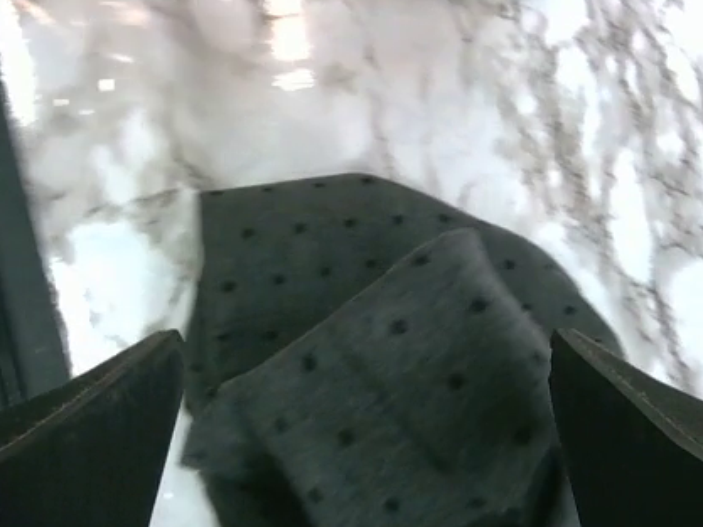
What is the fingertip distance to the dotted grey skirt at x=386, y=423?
3.0 centimeters
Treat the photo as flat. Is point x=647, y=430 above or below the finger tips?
below
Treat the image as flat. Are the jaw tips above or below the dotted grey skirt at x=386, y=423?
above
